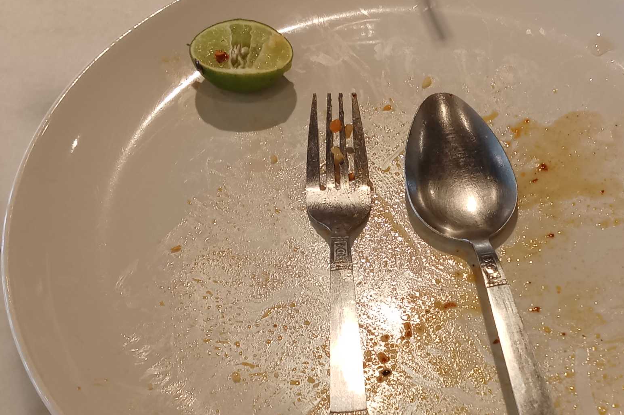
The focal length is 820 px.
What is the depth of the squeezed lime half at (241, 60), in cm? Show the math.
Opposite edges: (190, 56), (293, 56)
True size ≈ 4.1 cm
Size in pixels = 293 - 190 = 103 px
Distance from the camera = focal length * true size / size in pixels = 820 * 4.1 / 103 = 32.6 cm
